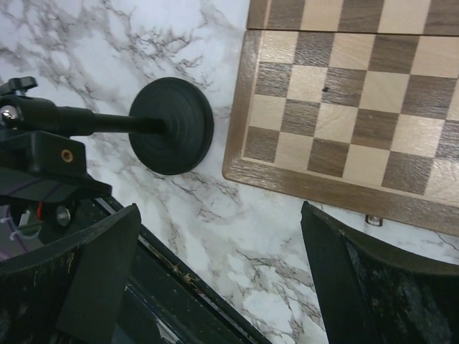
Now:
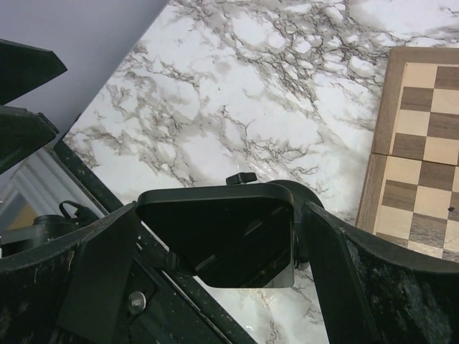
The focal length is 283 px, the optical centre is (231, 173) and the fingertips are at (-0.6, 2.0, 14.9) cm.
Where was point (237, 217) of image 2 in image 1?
out of view
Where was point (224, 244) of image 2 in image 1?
out of view
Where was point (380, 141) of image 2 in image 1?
[254, 12]
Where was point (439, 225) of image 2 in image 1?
[311, 110]
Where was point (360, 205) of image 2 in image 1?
[234, 97]
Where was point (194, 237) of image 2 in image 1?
out of view
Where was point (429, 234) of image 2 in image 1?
[301, 122]
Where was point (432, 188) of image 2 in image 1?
[308, 66]
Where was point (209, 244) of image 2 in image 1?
out of view
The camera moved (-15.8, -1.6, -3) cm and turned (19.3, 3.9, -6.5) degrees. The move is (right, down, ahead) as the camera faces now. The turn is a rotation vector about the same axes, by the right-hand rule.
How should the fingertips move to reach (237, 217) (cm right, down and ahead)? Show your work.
In image 1: out of view, so can't triangulate
Estimated depth ≈ 14.6 cm
Right of the camera = (x - centre x) · depth / focal length = (237 - 231) · 14.6 / 283 = 0.3 cm
Down from the camera = (y - centre y) · depth / focal length = (217 - 173) · 14.6 / 283 = 2.3 cm
From the fingertips = (right, down, depth) - fingertips = (0.3, 2.3, 14.6) - (-0.6, 2.0, 14.9) = (0.9, 0.3, -0.3) cm
Would the fingertips close on that exact spot? yes
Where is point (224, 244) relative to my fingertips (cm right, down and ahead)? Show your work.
In image 1: out of view, so can't triangulate
Estimated depth ≈ 16.8 cm
Right of the camera = (x - centre x) · depth / focal length = (224 - 231) · 16.8 / 283 = -0.4 cm
Down from the camera = (y - centre y) · depth / focal length = (244 - 173) · 16.8 / 283 = 4.2 cm
From the fingertips = (right, down, depth) - fingertips = (-0.4, 4.2, 16.8) - (-0.6, 2.0, 14.9) = (0.2, 2.2, 1.9) cm
Would the fingertips close on that exact spot? no
